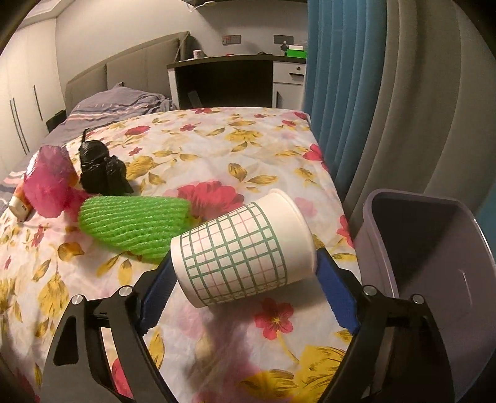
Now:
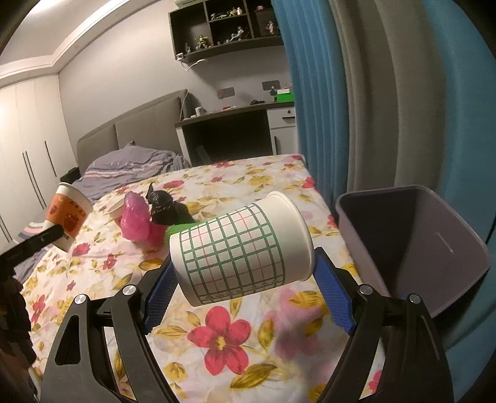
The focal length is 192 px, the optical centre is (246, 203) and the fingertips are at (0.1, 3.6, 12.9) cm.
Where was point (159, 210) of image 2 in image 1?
[85, 171]
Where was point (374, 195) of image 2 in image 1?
[412, 202]
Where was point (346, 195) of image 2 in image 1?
[378, 193]
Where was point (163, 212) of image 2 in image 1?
[89, 174]
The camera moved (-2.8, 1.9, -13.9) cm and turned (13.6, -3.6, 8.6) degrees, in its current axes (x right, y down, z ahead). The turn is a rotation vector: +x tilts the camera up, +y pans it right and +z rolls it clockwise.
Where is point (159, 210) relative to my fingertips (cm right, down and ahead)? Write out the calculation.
Match in image 1: (85, 171)
Lens distortion: too large to triangulate
Depth by eye ≈ 32.0 cm
Right of the camera ≈ -15.7 cm
Down from the camera ≈ 1.4 cm
From the fingertips = (right, down, depth) - fingertips = (-15.7, 1.4, 32.0) - (0.1, 3.6, 12.9) = (-15.8, -2.2, 19.1) cm
Would the fingertips close on that exact spot? no
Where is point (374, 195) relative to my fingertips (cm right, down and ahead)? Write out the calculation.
Match in image 1: (412, 202)
Lens distortion: too large to triangulate
Depth by eye ≈ 27.4 cm
Right of the camera ≈ 21.8 cm
Down from the camera ≈ -1.3 cm
From the fingertips = (right, down, depth) - fingertips = (21.8, -1.3, 27.4) - (0.1, 3.6, 12.9) = (21.7, -4.9, 14.5) cm
Would the fingertips close on that exact spot? no
